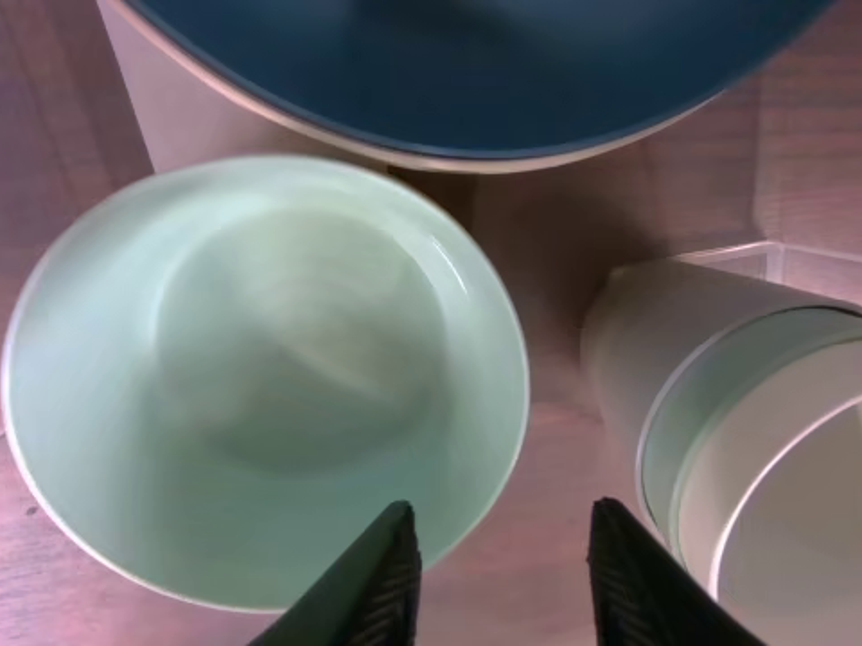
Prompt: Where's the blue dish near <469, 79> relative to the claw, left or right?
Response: left

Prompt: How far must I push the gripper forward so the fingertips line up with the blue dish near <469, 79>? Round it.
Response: 10 centimetres

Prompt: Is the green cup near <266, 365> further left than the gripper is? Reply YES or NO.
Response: YES

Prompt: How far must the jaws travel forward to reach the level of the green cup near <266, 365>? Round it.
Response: 11 centimetres

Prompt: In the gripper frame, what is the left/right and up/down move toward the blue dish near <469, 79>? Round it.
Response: left: 1 centimetre, up: 6 centimetres

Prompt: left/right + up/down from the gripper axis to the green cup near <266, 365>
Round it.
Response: left: 9 centimetres, down: 3 centimetres

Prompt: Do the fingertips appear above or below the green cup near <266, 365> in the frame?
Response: below

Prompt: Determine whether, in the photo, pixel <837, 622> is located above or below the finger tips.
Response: below

